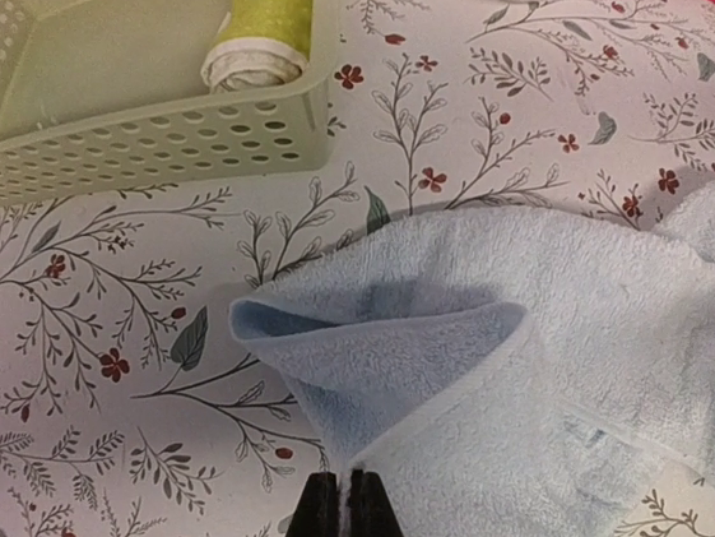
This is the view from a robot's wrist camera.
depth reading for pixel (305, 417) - 19.4 centimeters
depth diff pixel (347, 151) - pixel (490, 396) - 6.1 centimeters
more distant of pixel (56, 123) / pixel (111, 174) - pixel (56, 123)
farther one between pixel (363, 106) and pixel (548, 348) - pixel (363, 106)
